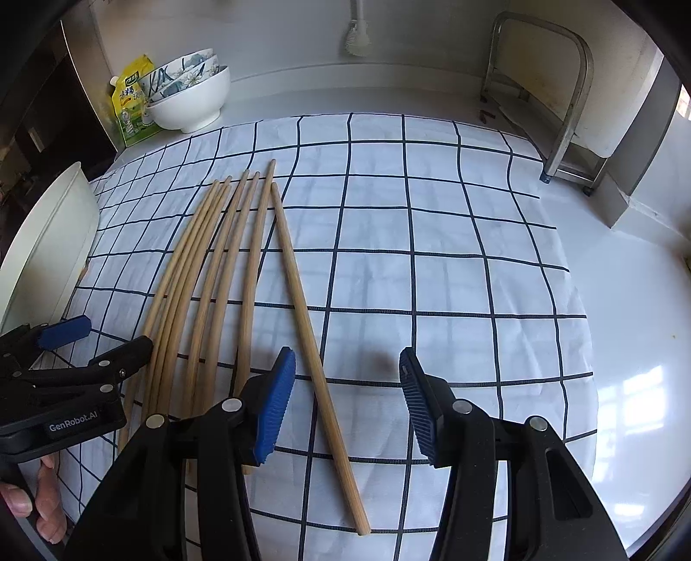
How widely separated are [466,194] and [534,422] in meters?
0.172

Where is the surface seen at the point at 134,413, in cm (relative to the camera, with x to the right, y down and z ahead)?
(-13.9, 7.8, 11.8)

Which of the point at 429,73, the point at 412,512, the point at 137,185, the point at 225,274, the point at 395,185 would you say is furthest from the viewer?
the point at 429,73

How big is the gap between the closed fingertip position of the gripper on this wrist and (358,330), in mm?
20

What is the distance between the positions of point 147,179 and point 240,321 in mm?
254

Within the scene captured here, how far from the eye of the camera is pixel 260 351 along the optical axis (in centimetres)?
13.6

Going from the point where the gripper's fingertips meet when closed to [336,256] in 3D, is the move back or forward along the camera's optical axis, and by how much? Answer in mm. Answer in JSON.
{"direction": "forward", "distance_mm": 32}

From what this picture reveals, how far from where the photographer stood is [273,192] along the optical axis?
0.630 feet

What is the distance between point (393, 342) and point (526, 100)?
44.4 cm

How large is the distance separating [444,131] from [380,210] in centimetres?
10.0

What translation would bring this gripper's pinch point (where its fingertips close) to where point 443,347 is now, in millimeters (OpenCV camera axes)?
(49, -9, 1)

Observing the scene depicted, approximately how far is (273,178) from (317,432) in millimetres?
192

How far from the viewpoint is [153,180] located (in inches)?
9.01

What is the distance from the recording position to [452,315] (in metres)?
0.138

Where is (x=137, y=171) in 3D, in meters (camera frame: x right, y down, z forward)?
(-0.276, -0.162, 0.240)

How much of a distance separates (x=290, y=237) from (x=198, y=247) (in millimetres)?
71

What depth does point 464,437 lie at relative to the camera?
0.202 feet

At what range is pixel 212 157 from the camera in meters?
0.225

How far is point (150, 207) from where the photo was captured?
20.7cm

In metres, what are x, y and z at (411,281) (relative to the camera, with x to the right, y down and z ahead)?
(0.037, -0.007, 0.149)

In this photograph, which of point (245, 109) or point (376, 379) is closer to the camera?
point (376, 379)

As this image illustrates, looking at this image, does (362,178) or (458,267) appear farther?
(362,178)

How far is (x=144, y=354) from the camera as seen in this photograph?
0.125 meters

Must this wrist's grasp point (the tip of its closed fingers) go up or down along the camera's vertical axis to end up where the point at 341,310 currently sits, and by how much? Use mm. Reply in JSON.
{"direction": "up", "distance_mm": 28}

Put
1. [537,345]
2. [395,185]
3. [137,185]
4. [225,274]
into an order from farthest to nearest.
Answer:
[137,185] → [395,185] → [225,274] → [537,345]

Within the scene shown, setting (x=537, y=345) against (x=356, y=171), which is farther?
(x=356, y=171)

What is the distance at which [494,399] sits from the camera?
114 millimetres
